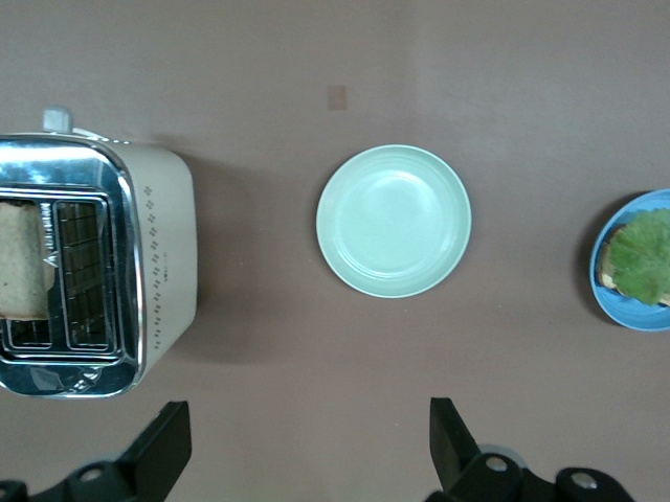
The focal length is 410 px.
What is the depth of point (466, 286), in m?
0.567
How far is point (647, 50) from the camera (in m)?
0.512
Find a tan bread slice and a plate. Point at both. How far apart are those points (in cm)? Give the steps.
Tan bread slice: pixel (26, 281), depth ≈ 36.1 cm
Plate: pixel (394, 214), depth ≈ 53.6 cm
Difference in the image plane ≈ 36.2 cm
Depth difference = 53.6 - 36.1 = 17.5 cm
Total distance = √(difference in the image plane² + depth difference²) = √(36.2² + 17.5²) = 40.2 cm
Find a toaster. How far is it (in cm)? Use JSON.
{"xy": [110, 204], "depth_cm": 35.2}
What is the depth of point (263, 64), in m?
0.502
